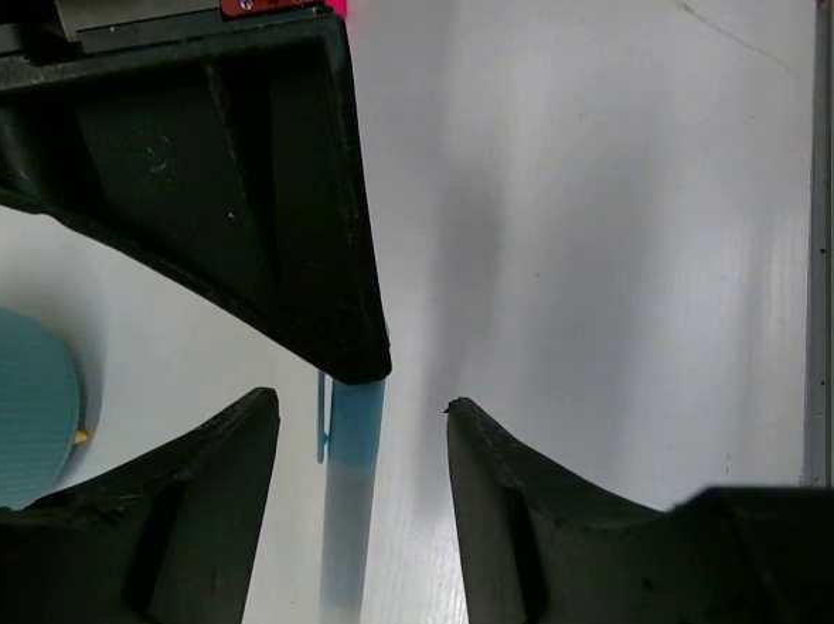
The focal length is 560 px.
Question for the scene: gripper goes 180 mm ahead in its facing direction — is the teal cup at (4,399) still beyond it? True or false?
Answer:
False.
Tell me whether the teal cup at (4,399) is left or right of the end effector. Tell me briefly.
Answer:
For the teal cup at (4,399), it's left.
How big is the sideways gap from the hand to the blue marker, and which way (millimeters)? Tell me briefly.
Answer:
Around 2 mm left.
